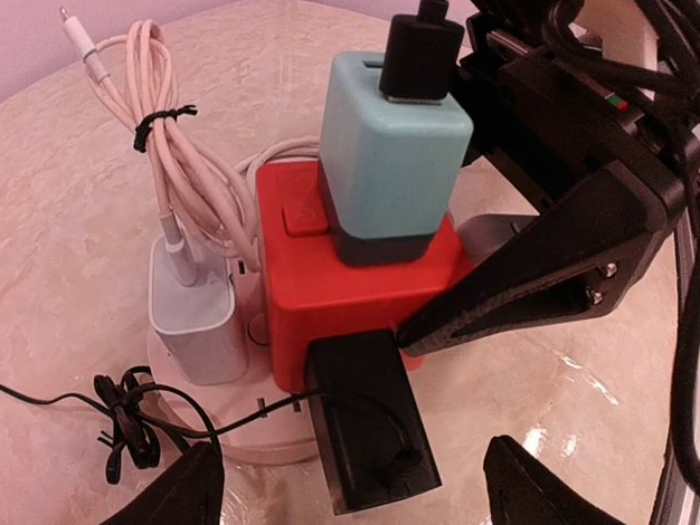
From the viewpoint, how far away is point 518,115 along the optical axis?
0.116 m

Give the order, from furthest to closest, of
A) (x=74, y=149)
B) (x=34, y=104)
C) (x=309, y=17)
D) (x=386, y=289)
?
(x=309, y=17), (x=34, y=104), (x=74, y=149), (x=386, y=289)

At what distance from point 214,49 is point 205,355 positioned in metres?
0.423

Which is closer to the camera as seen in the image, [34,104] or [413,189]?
[413,189]

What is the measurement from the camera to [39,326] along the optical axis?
168 mm

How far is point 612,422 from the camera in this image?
0.169 meters

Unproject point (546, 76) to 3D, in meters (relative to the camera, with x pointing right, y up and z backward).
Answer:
(0.059, 0.056, -0.100)

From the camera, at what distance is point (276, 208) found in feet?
0.370

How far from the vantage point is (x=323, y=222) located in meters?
0.108

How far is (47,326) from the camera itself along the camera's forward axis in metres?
0.169

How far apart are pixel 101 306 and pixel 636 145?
0.777ft

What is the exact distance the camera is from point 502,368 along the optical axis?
18.7cm

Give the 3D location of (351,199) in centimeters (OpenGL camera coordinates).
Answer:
(0.0, 1.4, -8.8)

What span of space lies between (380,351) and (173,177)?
2.78 inches

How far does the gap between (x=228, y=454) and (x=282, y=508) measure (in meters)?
0.031

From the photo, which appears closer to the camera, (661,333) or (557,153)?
(557,153)

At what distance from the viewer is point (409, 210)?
0.294 ft

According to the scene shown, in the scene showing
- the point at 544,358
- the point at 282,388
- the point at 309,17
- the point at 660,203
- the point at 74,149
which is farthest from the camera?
the point at 309,17

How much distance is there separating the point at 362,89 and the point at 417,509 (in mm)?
154

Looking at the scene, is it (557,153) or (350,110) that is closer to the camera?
(350,110)

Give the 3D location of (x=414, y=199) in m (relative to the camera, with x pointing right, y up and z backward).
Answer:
(0.014, 0.014, -0.087)

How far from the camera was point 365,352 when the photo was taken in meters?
0.106

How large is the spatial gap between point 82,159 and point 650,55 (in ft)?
1.147
